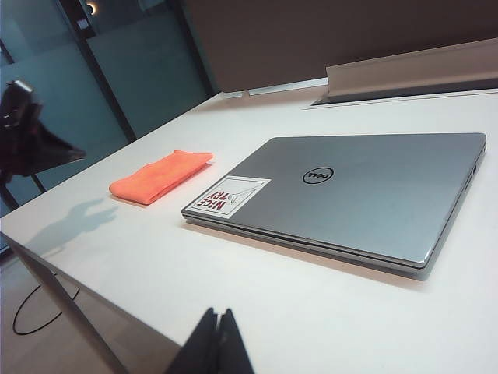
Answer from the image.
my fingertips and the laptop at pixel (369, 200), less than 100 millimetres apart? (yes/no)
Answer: No
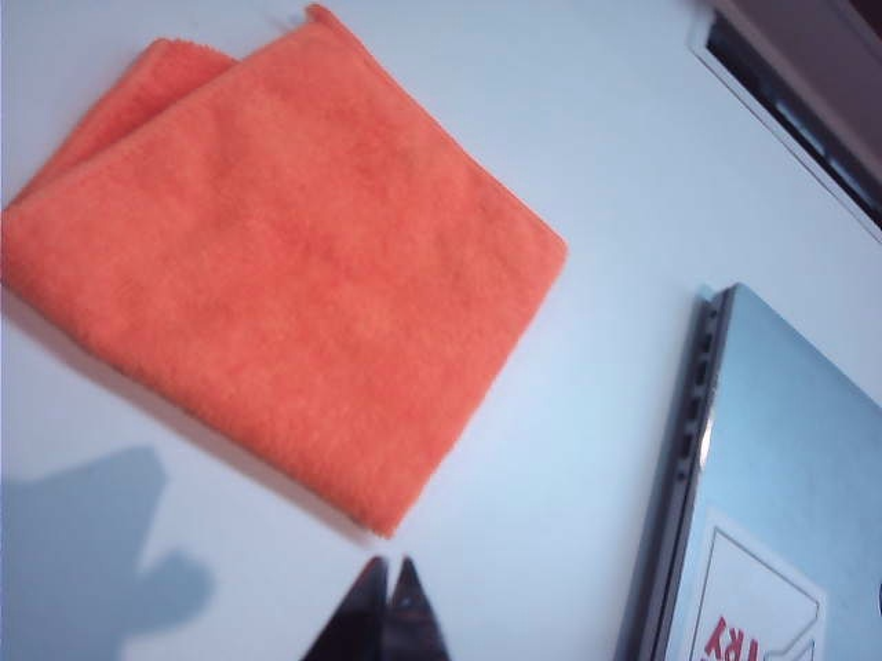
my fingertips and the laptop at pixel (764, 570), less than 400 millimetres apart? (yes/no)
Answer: Yes
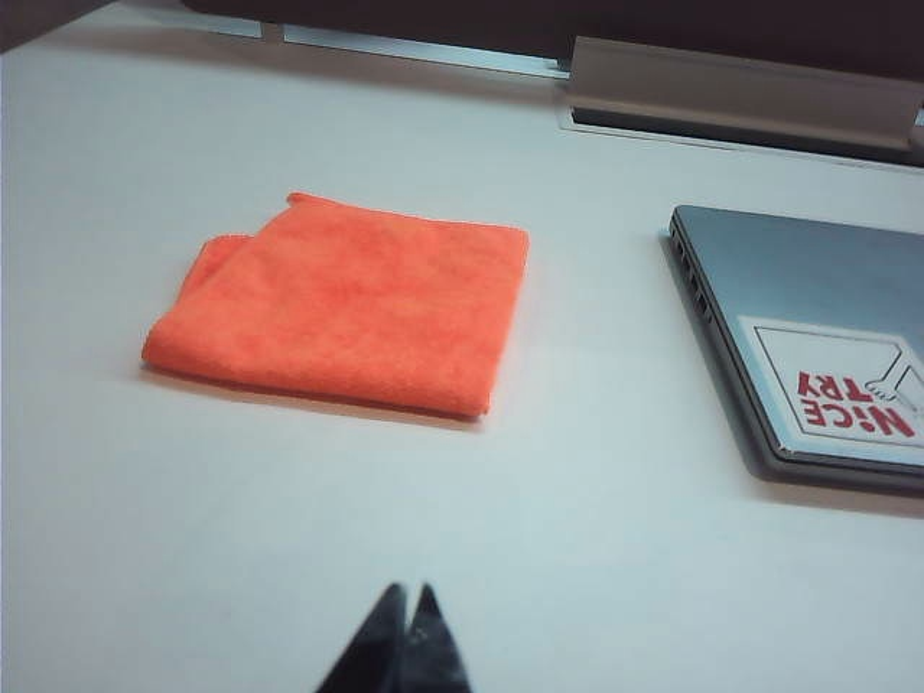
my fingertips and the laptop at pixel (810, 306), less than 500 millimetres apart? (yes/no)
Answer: Yes
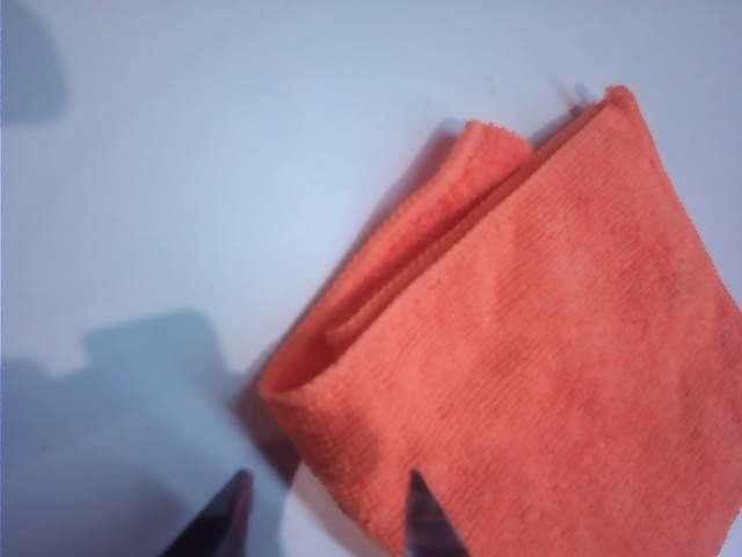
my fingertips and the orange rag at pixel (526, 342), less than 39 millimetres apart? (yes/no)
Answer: No
